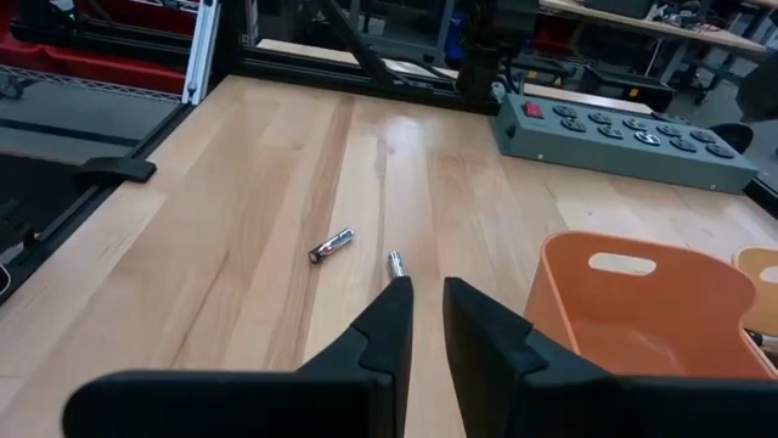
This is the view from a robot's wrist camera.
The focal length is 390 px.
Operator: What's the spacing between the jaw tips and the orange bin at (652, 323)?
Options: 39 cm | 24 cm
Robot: 24 cm
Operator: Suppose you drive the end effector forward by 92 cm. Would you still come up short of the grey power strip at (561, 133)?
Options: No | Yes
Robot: No
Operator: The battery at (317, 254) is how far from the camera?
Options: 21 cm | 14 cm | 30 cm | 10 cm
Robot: 30 cm
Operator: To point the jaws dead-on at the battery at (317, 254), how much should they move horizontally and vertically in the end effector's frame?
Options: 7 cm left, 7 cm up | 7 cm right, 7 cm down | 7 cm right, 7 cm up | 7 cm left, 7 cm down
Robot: 7 cm left, 7 cm down
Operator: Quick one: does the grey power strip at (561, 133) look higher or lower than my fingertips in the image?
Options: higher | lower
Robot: higher
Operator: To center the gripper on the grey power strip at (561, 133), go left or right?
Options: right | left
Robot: right
